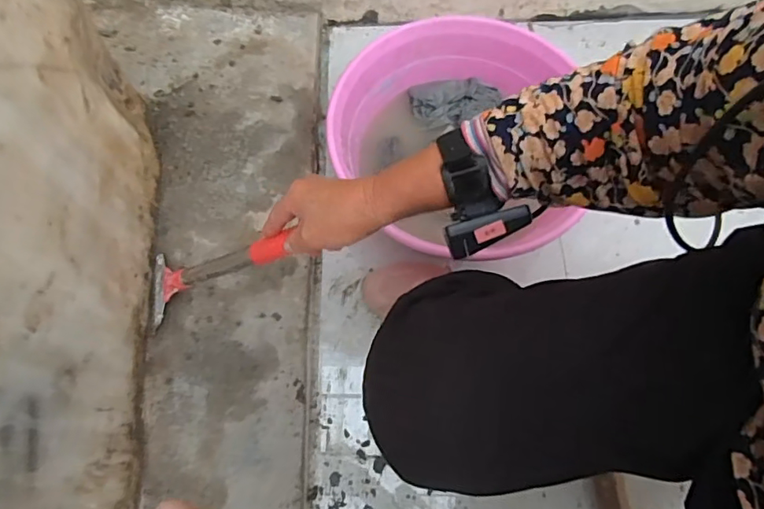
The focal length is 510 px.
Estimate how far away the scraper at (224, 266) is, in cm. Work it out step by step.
Opposite edges: (151, 309), (289, 231)
Real size ≈ 17.6 cm
Apparent size = √((289 - 151)² + (309 - 231)²) = 159 px
Distance from the camera = focal length × real size / apparent size = 510 × 17.6 / 159 = 56.5 cm
